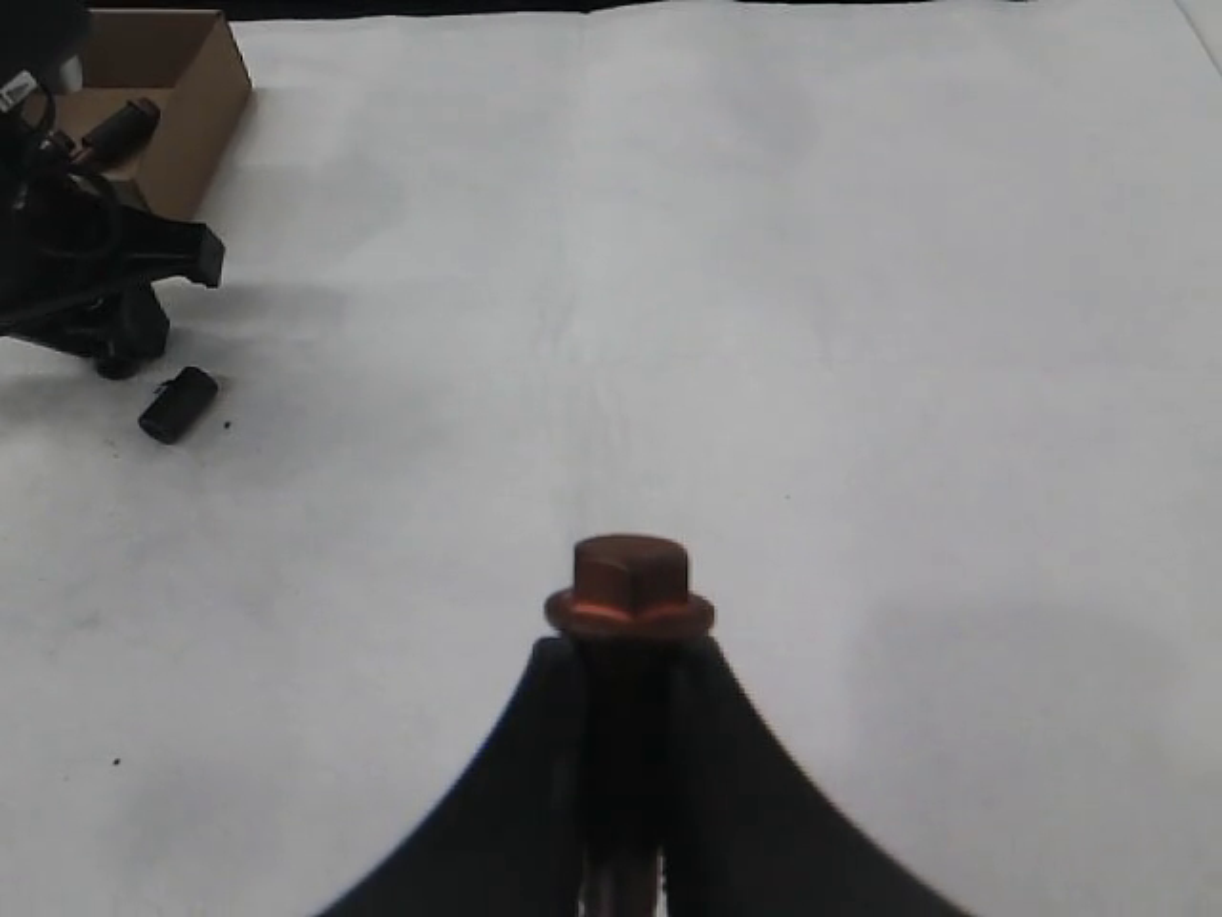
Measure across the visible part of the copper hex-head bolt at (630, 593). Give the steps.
True size: about 1.1 cm
Edge pixels: (628, 637), (633, 536)
Apparent size = sqrt((633 - 628)^2 + (637 - 536)^2) = 101 px
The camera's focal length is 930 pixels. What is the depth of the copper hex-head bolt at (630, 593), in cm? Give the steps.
Distance from the camera = focal length * true size / apparent size = 930 * 1.1 / 101 = 10.1 cm
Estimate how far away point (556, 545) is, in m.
0.395
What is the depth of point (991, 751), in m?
0.341
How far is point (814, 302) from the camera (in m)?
0.475
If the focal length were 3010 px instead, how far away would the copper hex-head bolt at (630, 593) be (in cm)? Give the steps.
Distance from the camera = focal length * true size / apparent size = 3010 * 1.1 / 101 = 32.8 cm
